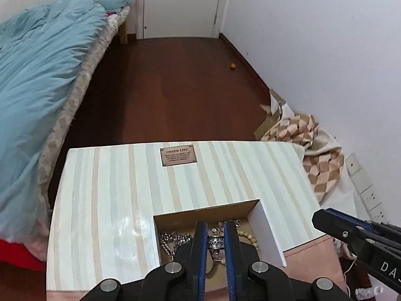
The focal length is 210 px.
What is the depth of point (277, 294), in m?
0.061
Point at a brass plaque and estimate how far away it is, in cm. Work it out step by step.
Pixel: (177, 155)
Opposite edges: (161, 157), (194, 153)
Size in the image = sqrt((194 - 161)**2 + (157 - 153)**2) = 33 px
Actual size ~ 7.5 cm
Distance = focal length * actual size / size in the image = 210 * 7.5 / 33 = 47.7 cm
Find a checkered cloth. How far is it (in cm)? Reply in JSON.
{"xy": [308, 138], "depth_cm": 83.3}
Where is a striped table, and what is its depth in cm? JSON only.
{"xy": [117, 199], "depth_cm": 37.0}
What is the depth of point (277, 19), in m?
1.083
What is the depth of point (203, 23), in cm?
189.3
